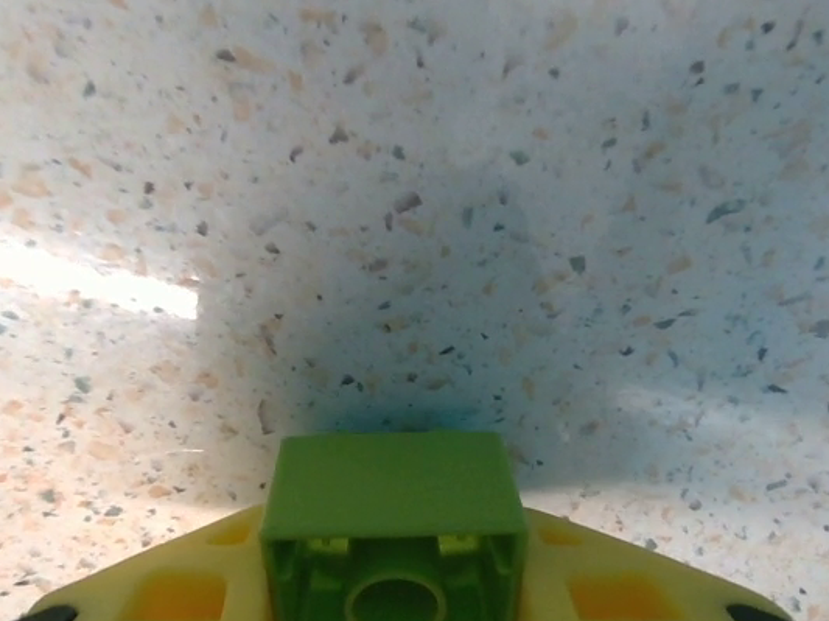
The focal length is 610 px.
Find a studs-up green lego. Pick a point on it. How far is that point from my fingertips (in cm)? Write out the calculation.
Where the fingertips would meet: at (397, 540), depth ≈ 9.3 cm
Studs-up green lego: at (394, 533), depth ≈ 7.1 cm
Ahead = object depth − fingertip depth = 7.1 − 9.3 = -2.2 cm
Right of the fingertips ≈ -0.1 cm
Down from the fingertips ≈ -0.9 cm
Straight-line distance = √(ahead² + right² + down²) = √((-2.2)² + (-0.1)² + (-0.9)²) = 2.4 cm
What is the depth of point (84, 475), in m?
0.099
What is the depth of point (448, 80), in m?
0.076
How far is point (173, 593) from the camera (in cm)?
7.0
